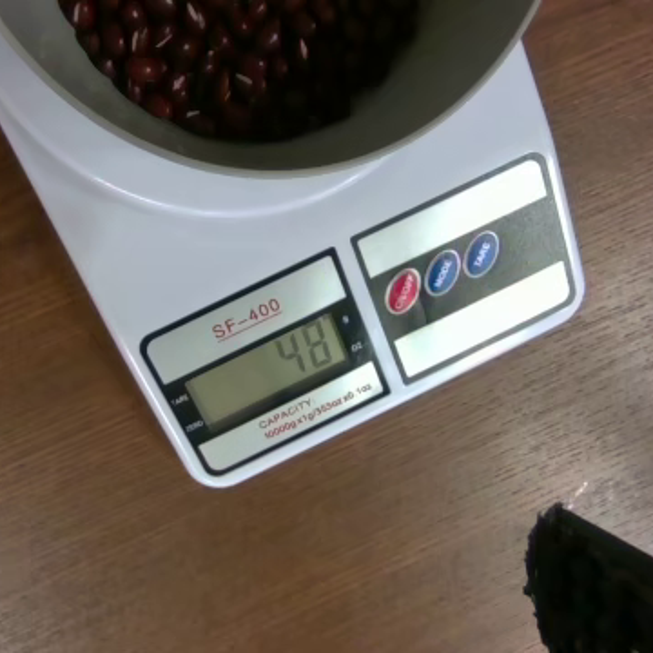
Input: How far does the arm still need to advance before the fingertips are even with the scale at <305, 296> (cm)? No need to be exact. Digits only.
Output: 10
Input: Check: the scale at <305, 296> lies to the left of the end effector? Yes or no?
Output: no
